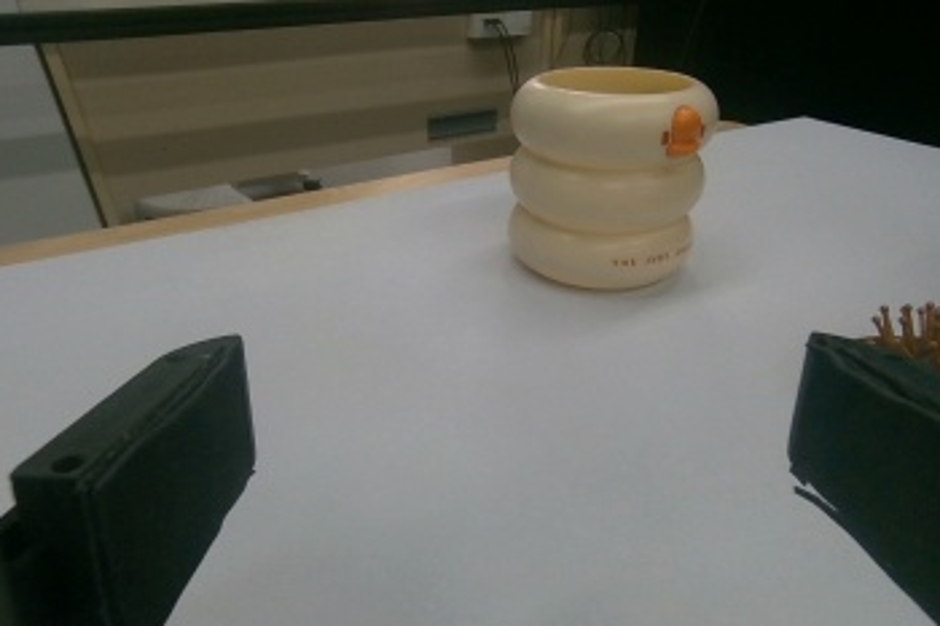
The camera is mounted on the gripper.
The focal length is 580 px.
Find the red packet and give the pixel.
I can't answer that: there isn't a red packet in the photo.
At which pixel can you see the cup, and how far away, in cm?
(613,175), 27.7 cm
